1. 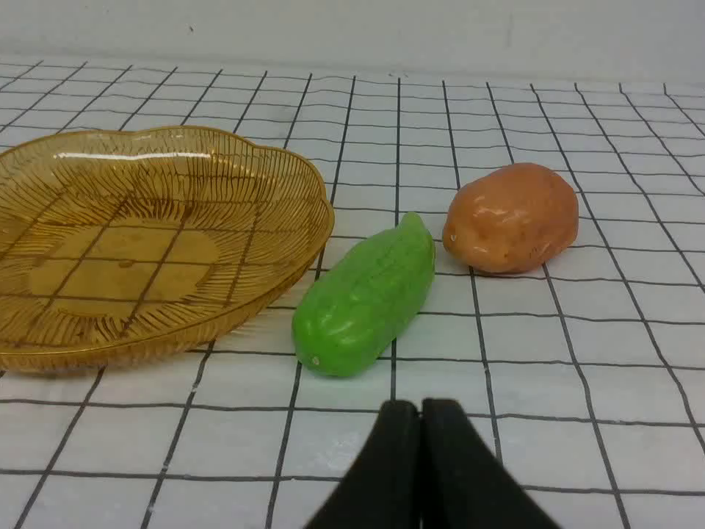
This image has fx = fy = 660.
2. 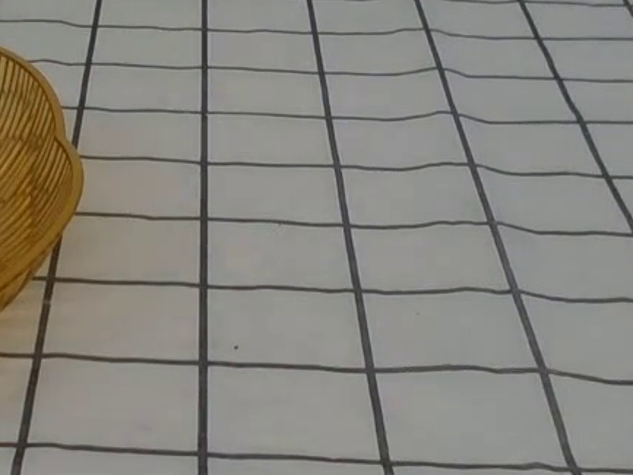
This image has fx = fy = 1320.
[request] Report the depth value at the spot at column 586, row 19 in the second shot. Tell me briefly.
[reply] About 62.0 cm from the camera.
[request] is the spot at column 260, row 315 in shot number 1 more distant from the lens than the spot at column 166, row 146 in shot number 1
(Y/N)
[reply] N
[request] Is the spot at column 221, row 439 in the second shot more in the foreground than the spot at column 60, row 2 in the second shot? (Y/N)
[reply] Y
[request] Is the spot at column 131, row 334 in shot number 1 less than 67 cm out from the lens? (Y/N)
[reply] Y
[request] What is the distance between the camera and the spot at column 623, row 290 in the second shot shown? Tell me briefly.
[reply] 43.4 cm.
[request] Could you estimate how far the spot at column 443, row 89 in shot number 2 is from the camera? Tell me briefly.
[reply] Around 54.9 cm.
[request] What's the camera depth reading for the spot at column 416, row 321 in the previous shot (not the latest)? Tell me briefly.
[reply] Maybe 37.3 cm.
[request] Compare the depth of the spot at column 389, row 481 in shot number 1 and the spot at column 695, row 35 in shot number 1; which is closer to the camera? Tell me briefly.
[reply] Should be the spot at column 389, row 481 in shot number 1.
